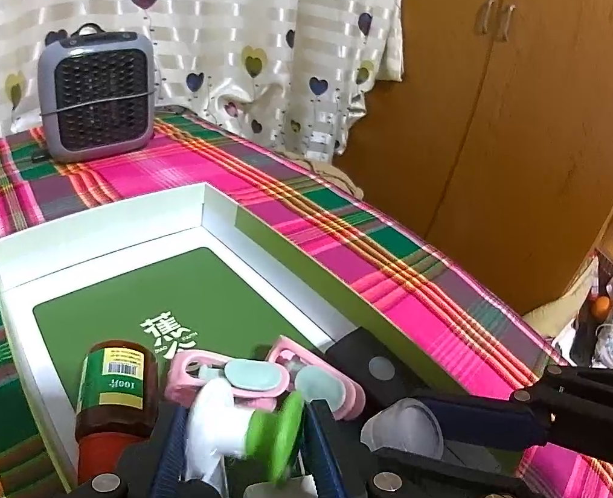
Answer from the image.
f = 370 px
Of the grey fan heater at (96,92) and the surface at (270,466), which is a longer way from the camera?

I'd go with the grey fan heater at (96,92).

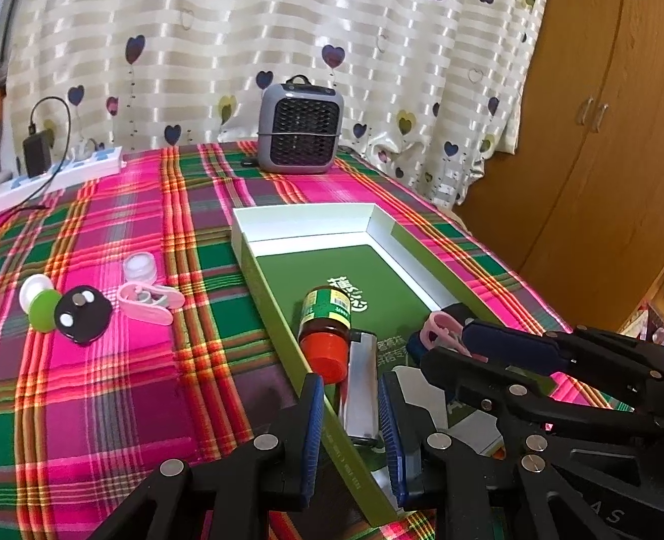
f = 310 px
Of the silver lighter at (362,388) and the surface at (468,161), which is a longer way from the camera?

I'd go with the surface at (468,161).

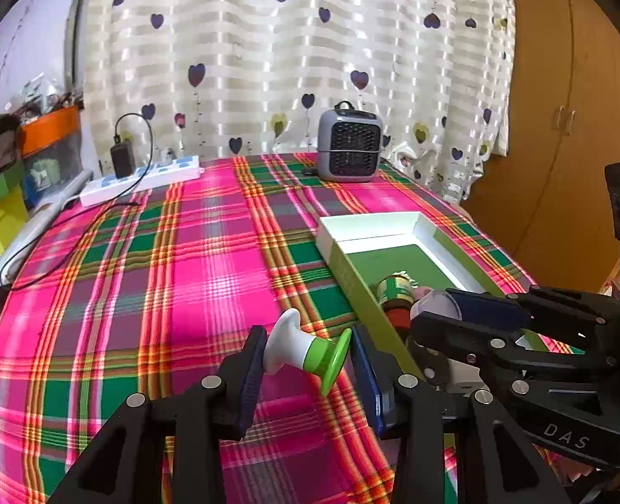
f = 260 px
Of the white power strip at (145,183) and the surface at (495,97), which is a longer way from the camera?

I'd go with the surface at (495,97).

